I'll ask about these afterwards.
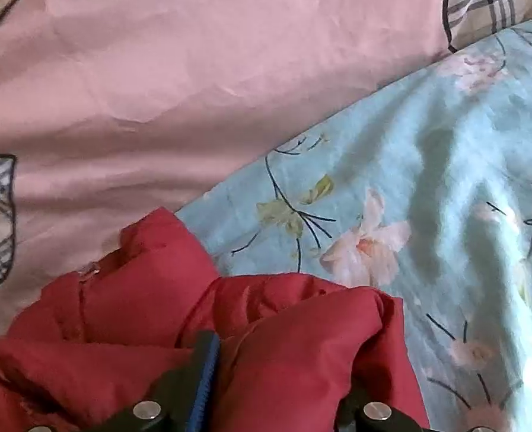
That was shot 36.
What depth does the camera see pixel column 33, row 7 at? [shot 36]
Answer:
Approximately 22.8 centimeters.
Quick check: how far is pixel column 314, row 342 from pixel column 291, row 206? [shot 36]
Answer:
19.0 centimeters
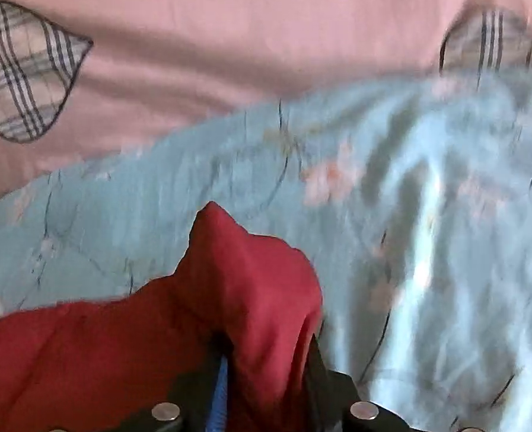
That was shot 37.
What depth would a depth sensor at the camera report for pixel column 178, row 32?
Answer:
I'd say 35.1 centimeters.
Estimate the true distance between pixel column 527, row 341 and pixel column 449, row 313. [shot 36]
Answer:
Straight line: 4.9 centimeters.
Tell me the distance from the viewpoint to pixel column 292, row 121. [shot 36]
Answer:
I'd estimate 30.1 centimeters.
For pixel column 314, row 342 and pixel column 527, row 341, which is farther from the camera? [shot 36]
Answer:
Pixel column 527, row 341 is the more distant one.
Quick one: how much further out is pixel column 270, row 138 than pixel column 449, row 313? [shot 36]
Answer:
Estimated 12.9 centimeters.
